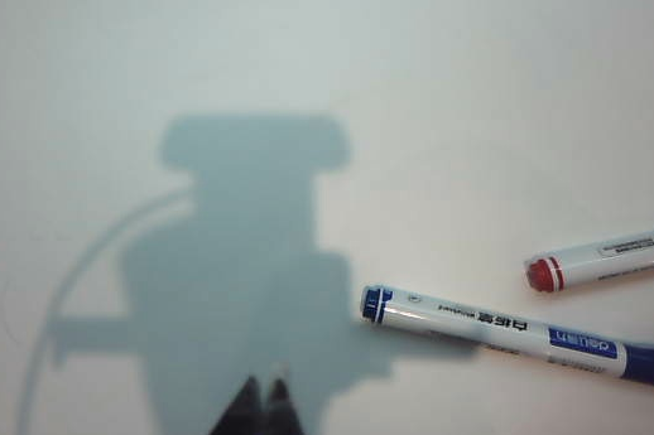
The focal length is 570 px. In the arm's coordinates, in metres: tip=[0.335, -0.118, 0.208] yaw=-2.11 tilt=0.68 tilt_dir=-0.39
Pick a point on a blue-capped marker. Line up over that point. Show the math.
Blue-capped marker: pixel (386, 305)
Spot straight below the gripper: (341, 317)
Error right in the image ≈ 0.020 m
Error up in the image ≈ 0.007 m
Image right, in the arm's axes = (cos(yaw), sin(yaw)) = (cos(-2.11), sin(-2.11)) = (-0.513, -0.858)
Image up, in the arm's axes = (-sin(yaw), cos(yaw)) = (0.858, -0.513)
Move = error right × image right + error up × image up = 0.020 × (-0.513, -0.858) + 0.007 × (0.858, -0.513) = (-0.004, -0.021) m
Goal = tip + move = (0.335, -0.118) + (-0.004, -0.021) = (0.331, -0.139) m
Length of the move = √((-0.004)² + (-0.021)²) = 0.021 m
Lined up before the move (within 0.02 m)? 0.021 ≥ 0.02, so no
